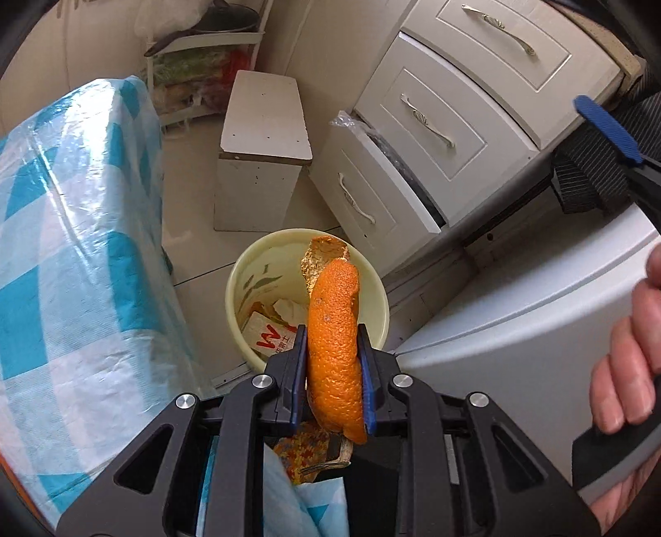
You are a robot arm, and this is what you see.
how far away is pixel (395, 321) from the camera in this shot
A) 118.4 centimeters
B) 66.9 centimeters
B
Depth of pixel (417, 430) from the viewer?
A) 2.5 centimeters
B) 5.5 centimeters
B
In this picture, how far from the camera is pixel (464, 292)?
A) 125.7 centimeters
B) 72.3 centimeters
B
